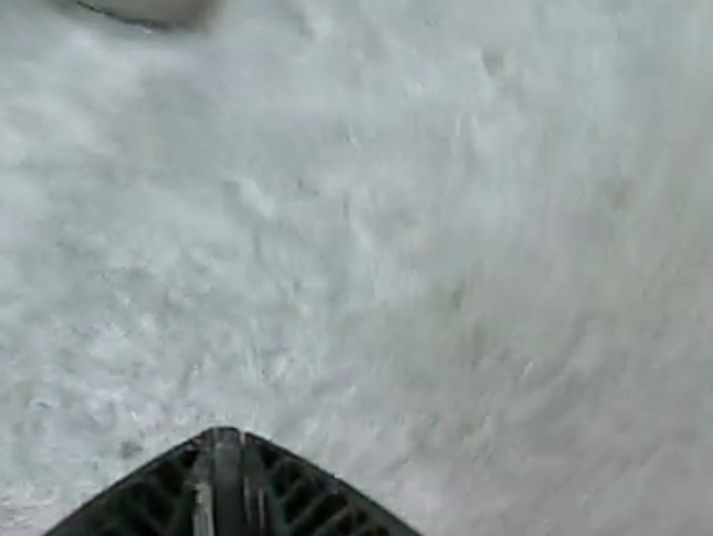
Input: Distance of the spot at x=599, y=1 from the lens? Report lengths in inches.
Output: 8.9
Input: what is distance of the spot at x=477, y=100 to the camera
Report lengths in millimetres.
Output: 223
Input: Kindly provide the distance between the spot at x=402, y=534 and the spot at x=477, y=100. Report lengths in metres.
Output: 0.137
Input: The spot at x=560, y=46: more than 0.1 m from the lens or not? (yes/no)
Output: yes
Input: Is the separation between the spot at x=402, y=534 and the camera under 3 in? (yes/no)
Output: no
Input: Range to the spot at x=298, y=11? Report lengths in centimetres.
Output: 21.4
